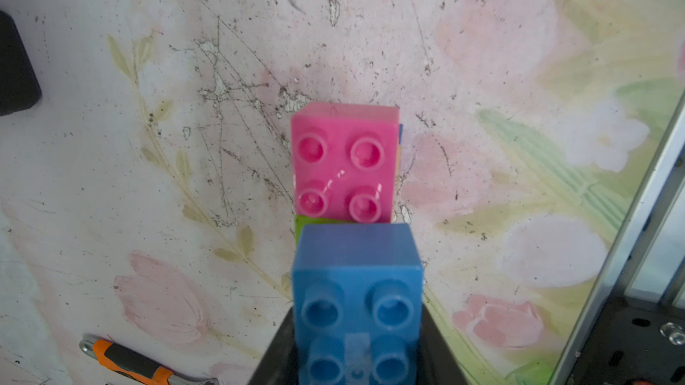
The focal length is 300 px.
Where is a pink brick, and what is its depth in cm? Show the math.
Position in the image: (343, 136)
Edges: (292, 159), (395, 165)
Span in the image = √((395 − 292)² + (165 − 159)²) = 103 px
Real span ≈ 3.0 cm
Depth = focal length × real span / span in the image = 300 × 3.0 / 103 = 8.7 cm
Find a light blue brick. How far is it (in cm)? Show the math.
Position in the image: (358, 263)
Edges: (294, 324), (419, 324)
Span in the image = 419 − 294 = 125 px
Real span ≈ 3.0 cm
Depth = focal length × real span / span in the image = 300 × 3.0 / 125 = 7.2 cm
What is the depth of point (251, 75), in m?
0.21
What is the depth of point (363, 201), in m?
0.09
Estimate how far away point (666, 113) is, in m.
0.17
